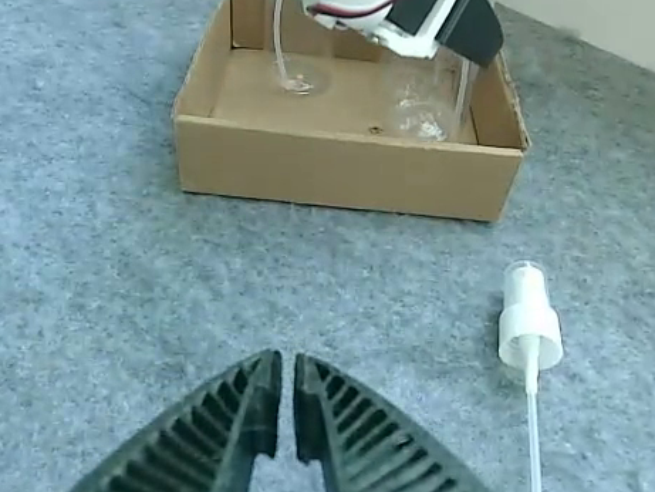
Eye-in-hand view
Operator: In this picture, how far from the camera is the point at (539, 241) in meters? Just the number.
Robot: 0.301
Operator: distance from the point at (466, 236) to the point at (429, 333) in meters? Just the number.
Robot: 0.064
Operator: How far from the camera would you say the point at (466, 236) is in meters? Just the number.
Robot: 0.299
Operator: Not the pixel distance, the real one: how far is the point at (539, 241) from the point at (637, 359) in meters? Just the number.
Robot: 0.070
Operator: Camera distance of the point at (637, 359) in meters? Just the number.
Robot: 0.255
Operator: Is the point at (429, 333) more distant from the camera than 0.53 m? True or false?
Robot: False.
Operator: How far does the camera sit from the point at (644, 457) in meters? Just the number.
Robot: 0.224
